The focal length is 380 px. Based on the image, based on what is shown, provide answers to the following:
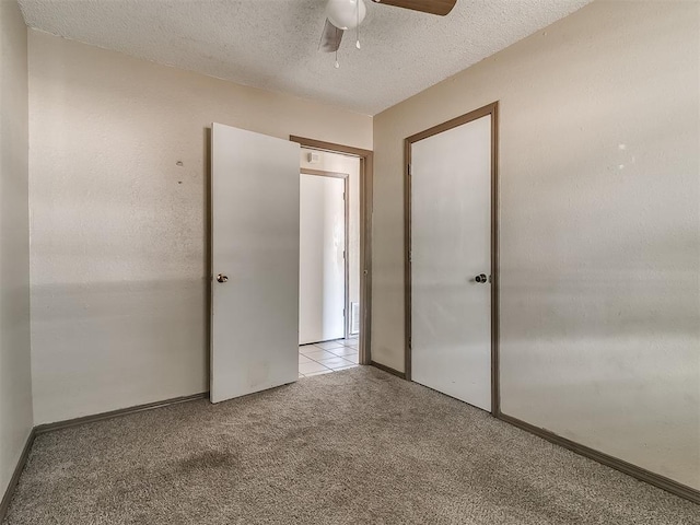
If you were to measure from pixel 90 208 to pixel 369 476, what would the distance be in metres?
2.28

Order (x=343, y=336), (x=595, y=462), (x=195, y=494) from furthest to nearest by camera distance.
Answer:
1. (x=343, y=336)
2. (x=595, y=462)
3. (x=195, y=494)

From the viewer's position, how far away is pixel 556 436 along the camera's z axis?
217 centimetres

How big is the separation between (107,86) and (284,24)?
125 centimetres

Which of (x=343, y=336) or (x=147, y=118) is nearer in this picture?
(x=147, y=118)

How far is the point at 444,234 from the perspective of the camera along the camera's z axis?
2.92 metres

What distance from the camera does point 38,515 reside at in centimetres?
152

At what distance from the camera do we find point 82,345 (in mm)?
2355

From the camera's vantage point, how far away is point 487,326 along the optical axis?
2.59 meters

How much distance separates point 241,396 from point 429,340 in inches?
60.2

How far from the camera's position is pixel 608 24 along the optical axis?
1.93m

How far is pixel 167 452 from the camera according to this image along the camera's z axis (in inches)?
79.6

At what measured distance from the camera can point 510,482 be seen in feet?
5.78

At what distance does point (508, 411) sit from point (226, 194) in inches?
95.8

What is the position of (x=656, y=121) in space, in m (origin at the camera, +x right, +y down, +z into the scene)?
(1.45, -0.67, 1.78)

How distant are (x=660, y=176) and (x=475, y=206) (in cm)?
107

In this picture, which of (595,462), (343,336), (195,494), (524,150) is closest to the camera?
(195,494)

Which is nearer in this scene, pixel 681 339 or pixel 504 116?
pixel 681 339

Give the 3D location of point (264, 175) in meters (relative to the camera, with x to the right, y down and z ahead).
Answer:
(-0.67, -0.67, 2.91)

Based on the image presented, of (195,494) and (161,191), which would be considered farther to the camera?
(161,191)

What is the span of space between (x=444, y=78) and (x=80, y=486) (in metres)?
3.32

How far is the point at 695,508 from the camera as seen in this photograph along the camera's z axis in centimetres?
161

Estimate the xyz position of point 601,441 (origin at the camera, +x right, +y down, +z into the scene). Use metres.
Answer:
(1.32, 0.94, 1.98)
